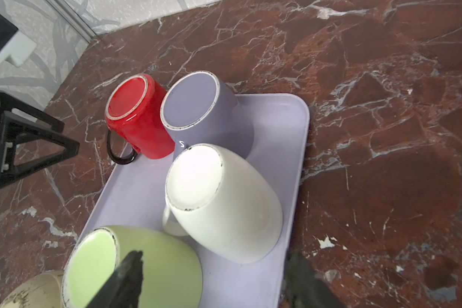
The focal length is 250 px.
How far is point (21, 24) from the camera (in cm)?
69.3
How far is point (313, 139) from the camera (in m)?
0.28
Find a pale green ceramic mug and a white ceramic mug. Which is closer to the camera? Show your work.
Pale green ceramic mug: pixel (171, 295), depth ≈ 21.3 cm
White ceramic mug: pixel (223, 202), depth ≈ 17.8 cm
Depths: 17.8 < 21.3
Closer: white ceramic mug
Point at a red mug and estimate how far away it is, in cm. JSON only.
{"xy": [133, 120], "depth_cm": 31.2}
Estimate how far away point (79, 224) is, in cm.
38.1
